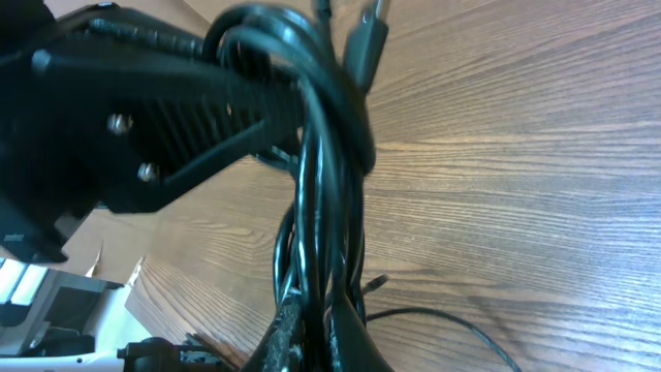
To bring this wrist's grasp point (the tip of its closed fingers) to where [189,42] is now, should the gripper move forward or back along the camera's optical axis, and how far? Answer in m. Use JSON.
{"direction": "forward", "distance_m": 0.020}

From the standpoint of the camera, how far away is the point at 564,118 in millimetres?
337

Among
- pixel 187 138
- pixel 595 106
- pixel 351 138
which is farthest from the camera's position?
pixel 595 106

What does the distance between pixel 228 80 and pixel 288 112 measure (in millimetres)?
22

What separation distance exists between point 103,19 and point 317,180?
3.84 inches

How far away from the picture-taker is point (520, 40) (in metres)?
0.409

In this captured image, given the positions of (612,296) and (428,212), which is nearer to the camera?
(612,296)

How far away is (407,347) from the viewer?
13.66 inches

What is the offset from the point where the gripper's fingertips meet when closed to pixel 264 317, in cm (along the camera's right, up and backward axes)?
(-9.4, -16.7, -41.0)

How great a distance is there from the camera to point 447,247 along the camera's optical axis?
362 mm

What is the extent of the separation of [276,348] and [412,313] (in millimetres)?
330

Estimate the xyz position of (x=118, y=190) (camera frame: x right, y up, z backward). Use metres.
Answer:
(-0.078, -0.002, -0.124)

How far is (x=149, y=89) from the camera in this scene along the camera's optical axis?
103mm

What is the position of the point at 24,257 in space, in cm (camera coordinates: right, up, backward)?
(-10.4, -2.5, -11.4)

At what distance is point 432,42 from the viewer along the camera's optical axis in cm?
51.1

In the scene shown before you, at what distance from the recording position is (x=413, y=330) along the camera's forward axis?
0.350 metres

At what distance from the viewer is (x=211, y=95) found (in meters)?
0.108

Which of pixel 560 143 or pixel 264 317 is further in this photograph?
pixel 264 317

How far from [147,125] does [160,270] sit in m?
0.809

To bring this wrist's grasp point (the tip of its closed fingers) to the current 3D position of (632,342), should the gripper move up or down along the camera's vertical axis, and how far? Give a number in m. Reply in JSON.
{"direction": "down", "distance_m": 0.081}

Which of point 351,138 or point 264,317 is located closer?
point 351,138

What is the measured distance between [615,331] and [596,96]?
8.49 inches

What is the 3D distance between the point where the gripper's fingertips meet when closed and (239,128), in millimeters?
68

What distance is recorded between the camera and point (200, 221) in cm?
77.0

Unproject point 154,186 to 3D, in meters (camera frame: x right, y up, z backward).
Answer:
(-0.065, -0.001, -0.126)

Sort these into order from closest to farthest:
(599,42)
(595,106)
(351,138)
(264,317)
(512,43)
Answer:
1. (351,138)
2. (595,106)
3. (599,42)
4. (512,43)
5. (264,317)

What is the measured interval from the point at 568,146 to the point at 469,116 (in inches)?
4.60
